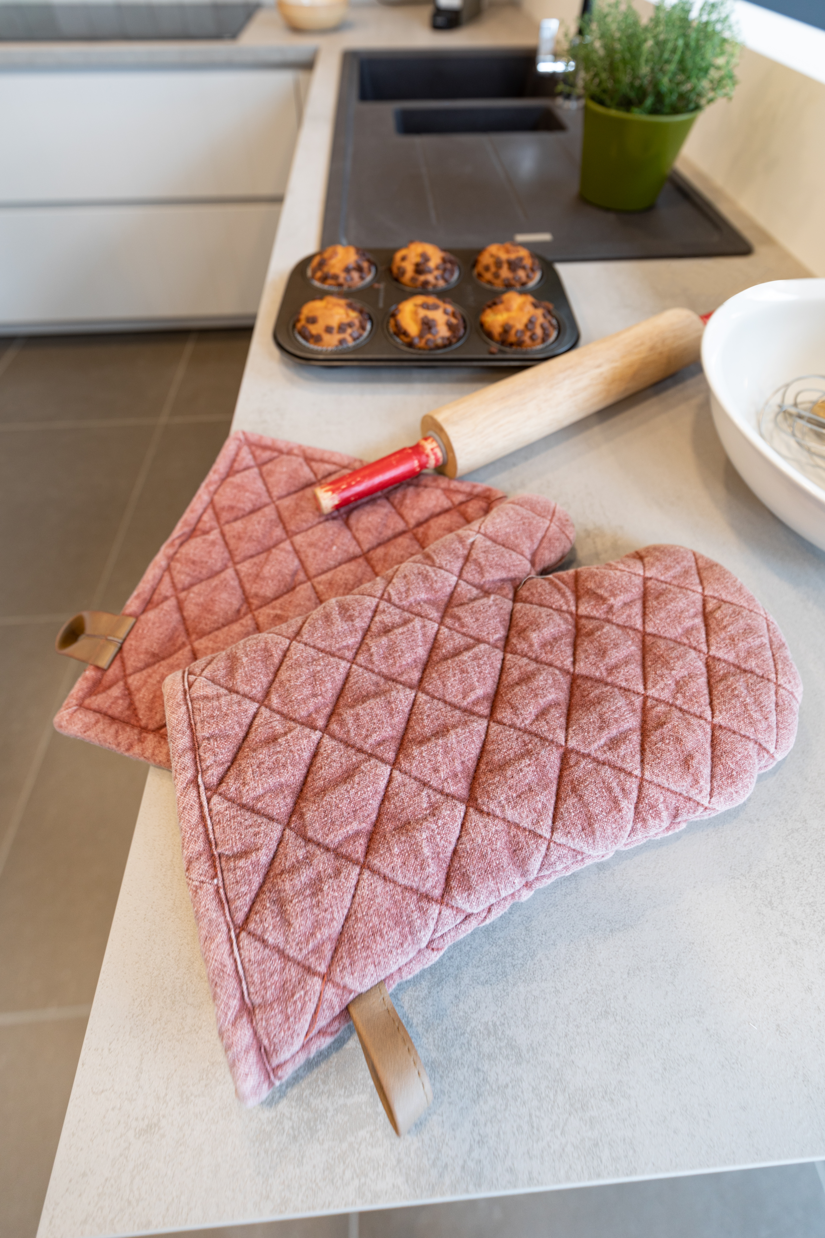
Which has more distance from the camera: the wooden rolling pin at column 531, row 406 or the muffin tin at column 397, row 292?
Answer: The muffin tin.
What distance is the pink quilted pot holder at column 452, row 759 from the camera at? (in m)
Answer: About 0.396 m.
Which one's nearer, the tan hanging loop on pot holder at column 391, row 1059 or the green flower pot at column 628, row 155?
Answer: The tan hanging loop on pot holder.
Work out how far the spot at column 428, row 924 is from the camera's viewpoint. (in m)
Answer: About 0.363 m.
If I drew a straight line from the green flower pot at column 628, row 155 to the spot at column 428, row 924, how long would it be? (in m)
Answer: About 0.729 m.
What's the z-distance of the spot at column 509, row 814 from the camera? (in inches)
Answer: About 15.1 in.
